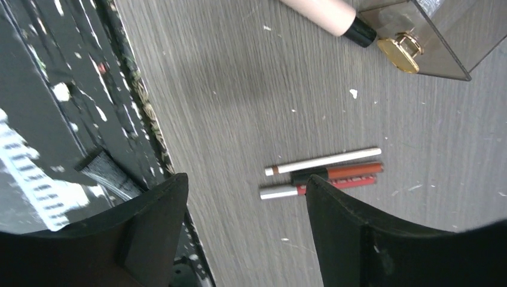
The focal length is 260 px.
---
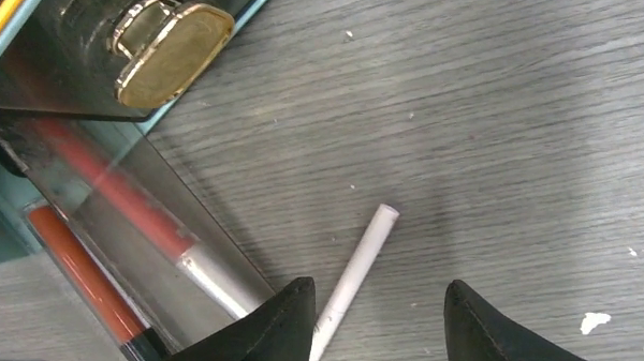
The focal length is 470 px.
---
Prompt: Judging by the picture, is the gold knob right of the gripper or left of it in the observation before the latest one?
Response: right

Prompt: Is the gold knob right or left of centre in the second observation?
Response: left

